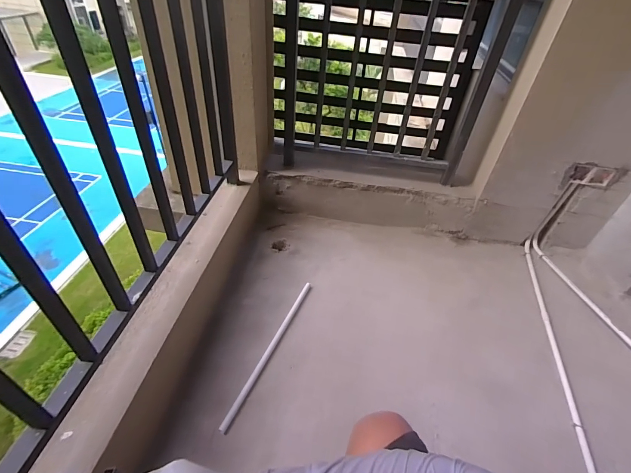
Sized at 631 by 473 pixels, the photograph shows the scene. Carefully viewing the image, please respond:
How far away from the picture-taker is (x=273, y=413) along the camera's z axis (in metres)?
0.916

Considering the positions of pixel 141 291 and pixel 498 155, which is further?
pixel 498 155

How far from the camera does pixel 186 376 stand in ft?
3.250

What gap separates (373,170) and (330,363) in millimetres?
902

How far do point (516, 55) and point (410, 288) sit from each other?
101.0 centimetres

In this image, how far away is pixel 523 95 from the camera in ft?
3.930

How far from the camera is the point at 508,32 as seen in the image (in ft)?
3.706

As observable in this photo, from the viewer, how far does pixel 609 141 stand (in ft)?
4.034

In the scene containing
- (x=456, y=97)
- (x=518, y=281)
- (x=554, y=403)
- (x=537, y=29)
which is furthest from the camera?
(x=456, y=97)

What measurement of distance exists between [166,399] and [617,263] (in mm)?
1701

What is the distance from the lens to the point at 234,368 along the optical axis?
1.033 meters

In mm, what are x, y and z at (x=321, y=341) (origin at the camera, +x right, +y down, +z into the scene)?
(21, 351, 1100)

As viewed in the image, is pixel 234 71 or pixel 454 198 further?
pixel 454 198

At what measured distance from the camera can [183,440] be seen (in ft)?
2.760

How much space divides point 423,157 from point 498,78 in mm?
416

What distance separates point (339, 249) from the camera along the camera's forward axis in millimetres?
1511

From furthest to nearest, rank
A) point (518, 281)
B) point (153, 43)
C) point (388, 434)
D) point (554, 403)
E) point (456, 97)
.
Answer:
point (456, 97) > point (518, 281) > point (554, 403) > point (153, 43) > point (388, 434)

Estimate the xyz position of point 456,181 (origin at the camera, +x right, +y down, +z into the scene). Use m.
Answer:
(0.644, -0.251, 1.506)

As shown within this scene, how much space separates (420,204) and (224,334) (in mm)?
1015

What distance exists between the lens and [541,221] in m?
1.462

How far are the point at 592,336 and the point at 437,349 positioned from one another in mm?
578

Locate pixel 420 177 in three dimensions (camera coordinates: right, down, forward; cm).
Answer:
(48.4, -27.0, 151.6)

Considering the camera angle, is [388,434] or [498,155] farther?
[498,155]
